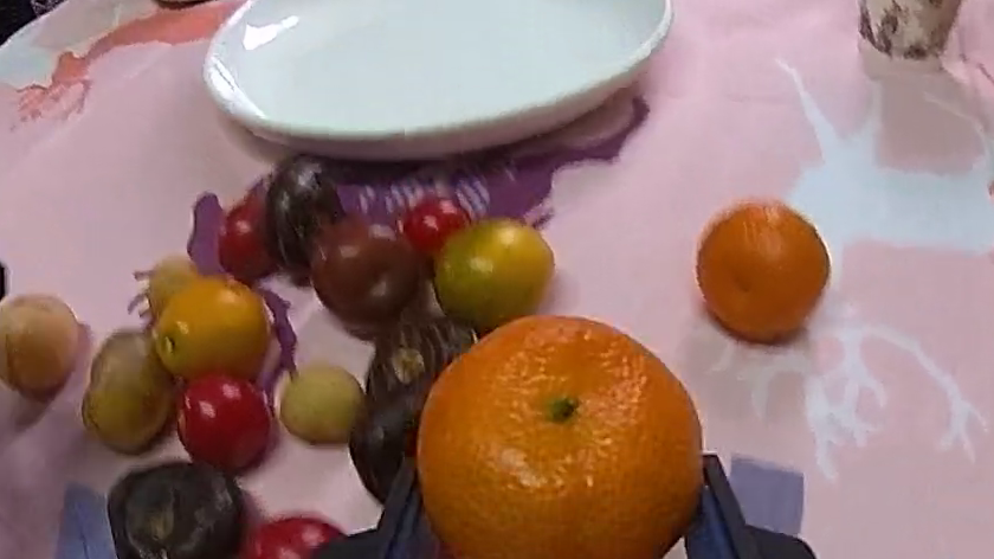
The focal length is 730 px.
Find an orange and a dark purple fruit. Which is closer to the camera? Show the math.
Orange: pixel (559, 441), depth ≈ 9.7 cm
Dark purple fruit: pixel (302, 200), depth ≈ 25.8 cm
Comparison: 9.7 < 25.8
Closer to the camera: orange
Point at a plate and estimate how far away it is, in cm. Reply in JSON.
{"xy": [446, 40], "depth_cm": 39.5}
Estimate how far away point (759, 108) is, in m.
0.347
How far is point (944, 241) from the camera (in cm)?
27.4
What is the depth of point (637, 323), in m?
0.258
